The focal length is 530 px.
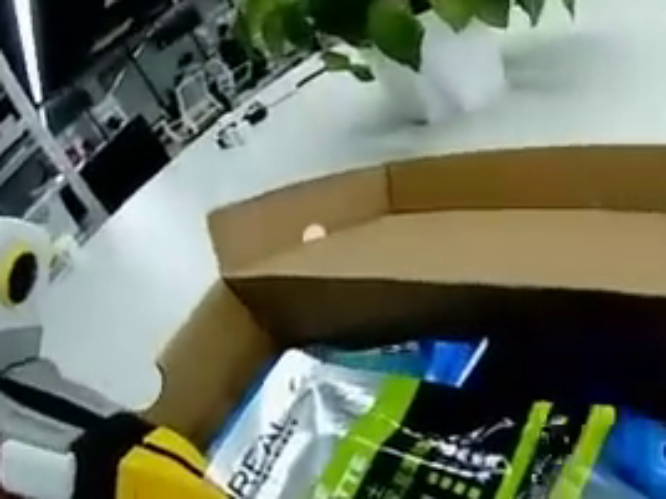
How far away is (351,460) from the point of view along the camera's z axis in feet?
0.534

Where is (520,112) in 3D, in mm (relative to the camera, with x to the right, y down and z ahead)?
(177, -144, 495)

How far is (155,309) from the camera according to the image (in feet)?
2.034

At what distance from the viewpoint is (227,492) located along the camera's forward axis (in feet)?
0.615

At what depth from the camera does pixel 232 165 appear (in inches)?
38.11

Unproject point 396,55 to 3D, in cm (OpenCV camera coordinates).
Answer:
(4.5, -17.3, 44.5)

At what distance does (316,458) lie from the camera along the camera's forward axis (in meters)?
0.172

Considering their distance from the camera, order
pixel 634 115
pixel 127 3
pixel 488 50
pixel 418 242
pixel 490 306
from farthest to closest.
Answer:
pixel 127 3, pixel 488 50, pixel 634 115, pixel 418 242, pixel 490 306

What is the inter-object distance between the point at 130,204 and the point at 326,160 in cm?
95.8

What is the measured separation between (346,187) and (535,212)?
0.133 metres

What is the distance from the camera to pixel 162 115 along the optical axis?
6.000m

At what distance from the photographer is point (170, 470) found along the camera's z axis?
0.183 meters

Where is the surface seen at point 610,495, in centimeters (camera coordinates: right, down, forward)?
(7.5, 6.8, 11.9)

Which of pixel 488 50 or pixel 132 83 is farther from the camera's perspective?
pixel 132 83

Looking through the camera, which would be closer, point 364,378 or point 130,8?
point 364,378

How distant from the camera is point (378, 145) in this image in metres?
0.612

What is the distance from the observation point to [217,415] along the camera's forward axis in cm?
28.4

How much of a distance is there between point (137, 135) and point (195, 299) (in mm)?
2416

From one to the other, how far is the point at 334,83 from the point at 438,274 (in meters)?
0.965

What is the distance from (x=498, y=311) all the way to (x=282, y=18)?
459 millimetres

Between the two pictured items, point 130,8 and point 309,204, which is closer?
point 309,204

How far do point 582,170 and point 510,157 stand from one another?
1.90 inches

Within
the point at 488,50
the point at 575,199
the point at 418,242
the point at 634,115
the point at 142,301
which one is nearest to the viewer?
the point at 418,242
